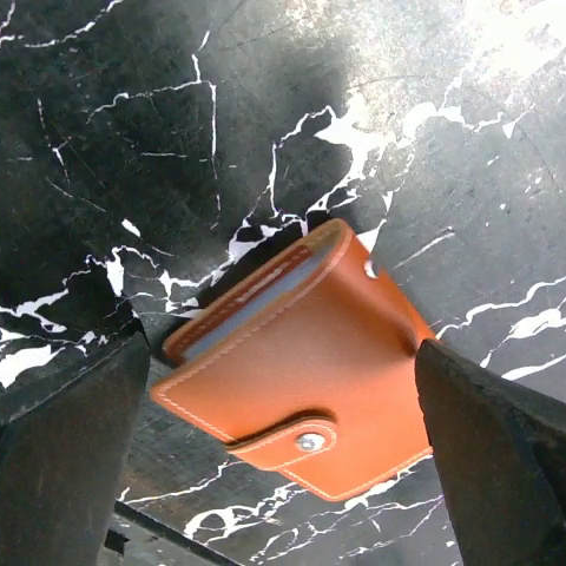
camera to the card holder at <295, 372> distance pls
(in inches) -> approx. 5.6 in
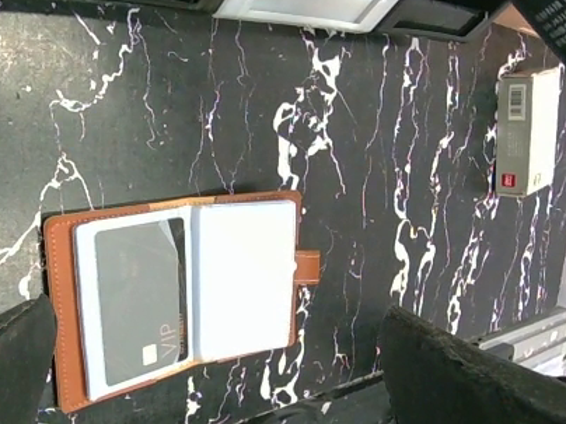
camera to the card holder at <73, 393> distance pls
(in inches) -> approx. 11.1 in
